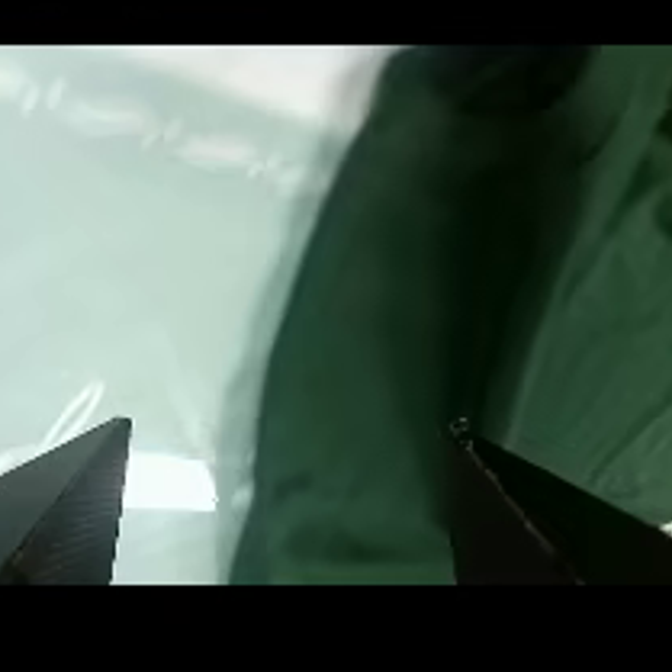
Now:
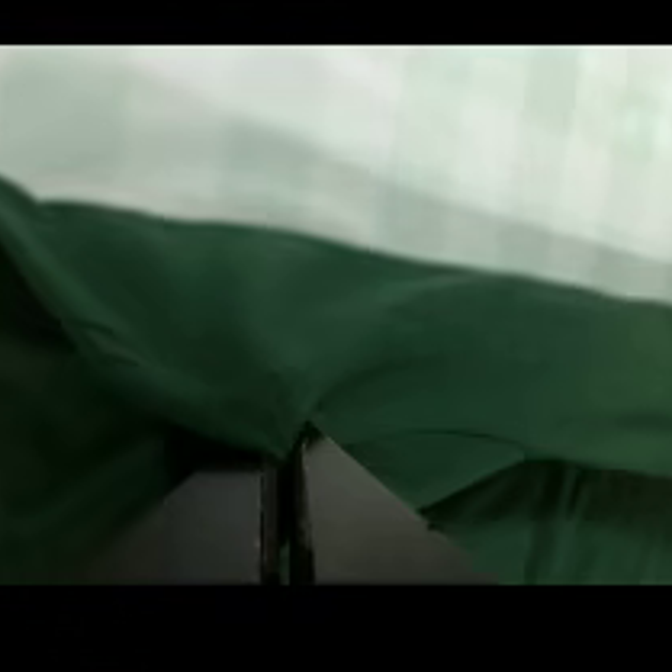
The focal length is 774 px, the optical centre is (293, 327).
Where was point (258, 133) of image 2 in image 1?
out of view
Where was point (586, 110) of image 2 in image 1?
out of view
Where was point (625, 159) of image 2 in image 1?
out of view
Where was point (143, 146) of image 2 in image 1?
out of view
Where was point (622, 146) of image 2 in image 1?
out of view
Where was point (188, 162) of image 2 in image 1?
out of view
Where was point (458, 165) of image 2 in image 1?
out of view
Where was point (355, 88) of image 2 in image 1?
out of view
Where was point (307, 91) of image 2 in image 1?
out of view
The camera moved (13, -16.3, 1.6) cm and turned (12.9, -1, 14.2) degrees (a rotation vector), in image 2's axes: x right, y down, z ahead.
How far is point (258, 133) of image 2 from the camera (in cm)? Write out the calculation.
Same point in image 1: out of view, so can't triangulate
Depth ≈ 28.3 cm
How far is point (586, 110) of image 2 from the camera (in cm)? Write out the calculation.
Same point in image 1: out of view, so can't triangulate
Depth ≈ 39.4 cm
